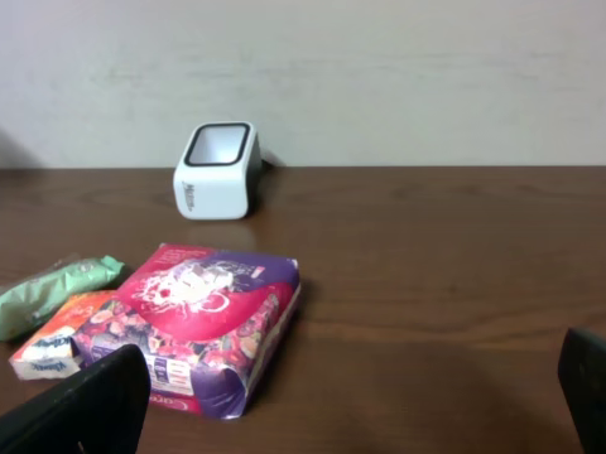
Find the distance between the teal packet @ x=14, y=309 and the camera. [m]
about 0.326 m
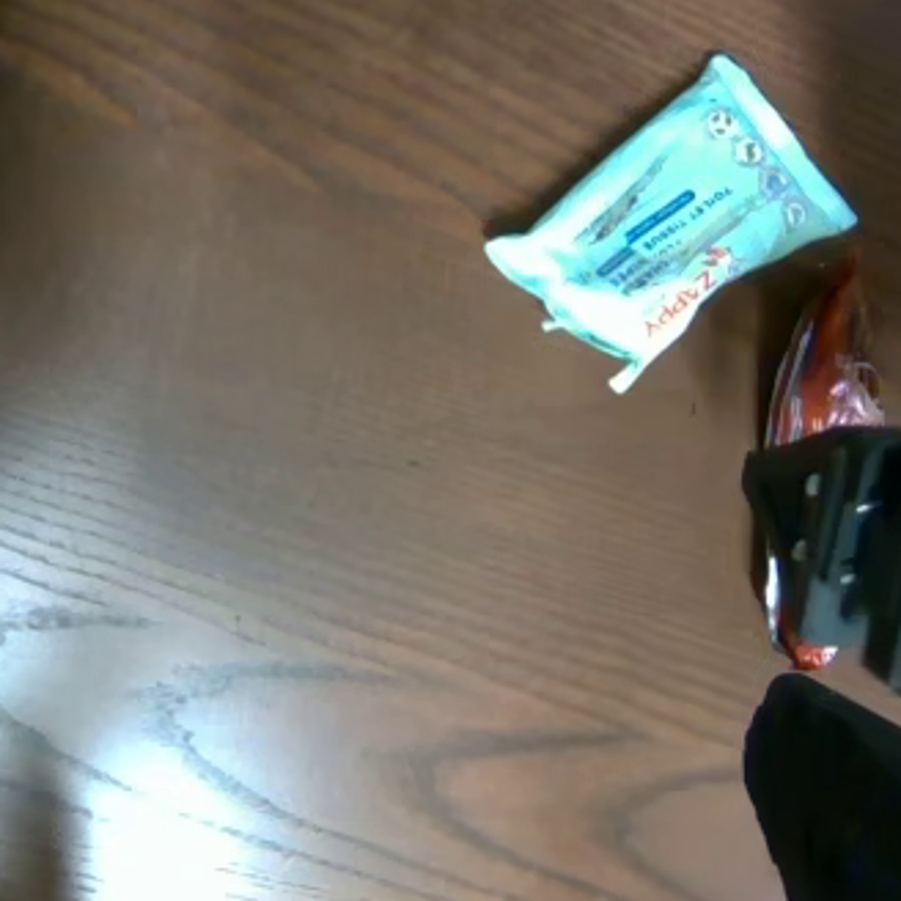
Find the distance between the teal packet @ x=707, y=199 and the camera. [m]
about 0.338 m
